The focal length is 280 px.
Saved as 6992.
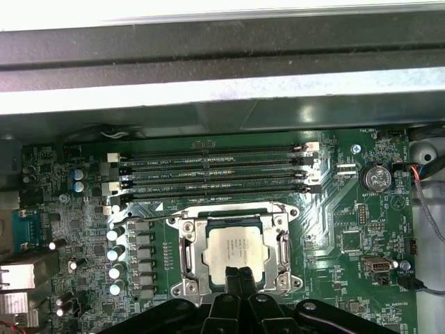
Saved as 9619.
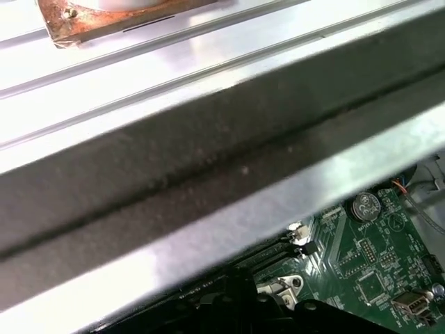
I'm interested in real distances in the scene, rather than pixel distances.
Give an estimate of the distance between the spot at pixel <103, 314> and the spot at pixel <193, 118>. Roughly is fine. 2 centimetres
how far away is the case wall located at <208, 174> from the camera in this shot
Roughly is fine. 3 centimetres
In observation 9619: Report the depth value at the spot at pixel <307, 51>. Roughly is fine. 24 centimetres
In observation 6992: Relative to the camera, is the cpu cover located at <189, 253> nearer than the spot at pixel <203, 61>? nope
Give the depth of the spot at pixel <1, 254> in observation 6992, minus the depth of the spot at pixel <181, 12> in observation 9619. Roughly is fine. -4 centimetres
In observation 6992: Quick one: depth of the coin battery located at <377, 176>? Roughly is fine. 21 centimetres
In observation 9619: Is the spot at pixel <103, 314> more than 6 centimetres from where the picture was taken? nope
